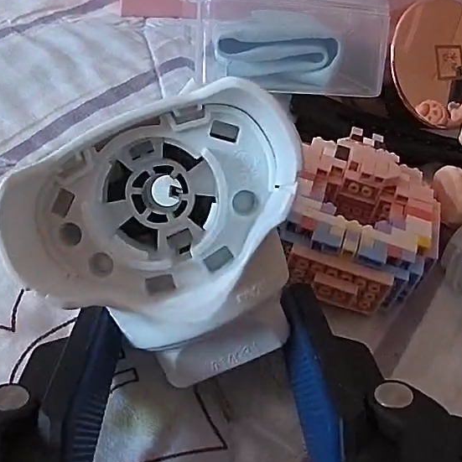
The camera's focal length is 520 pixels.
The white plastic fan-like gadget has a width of 43 millimetres.
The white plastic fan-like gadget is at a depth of 89 millimetres.
